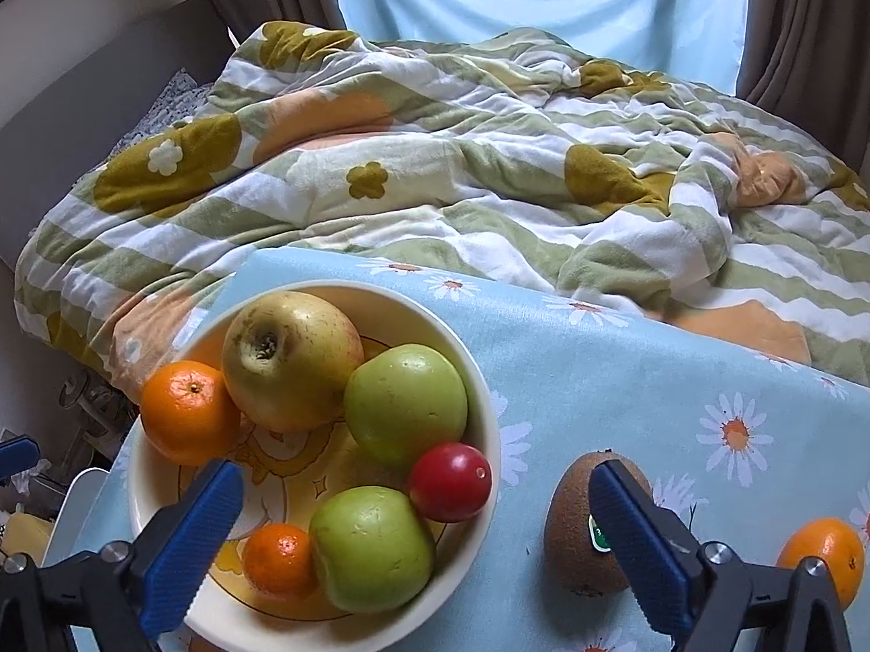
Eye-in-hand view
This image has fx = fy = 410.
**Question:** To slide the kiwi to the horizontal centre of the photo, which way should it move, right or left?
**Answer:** left

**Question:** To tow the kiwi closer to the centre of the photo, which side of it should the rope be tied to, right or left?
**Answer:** left

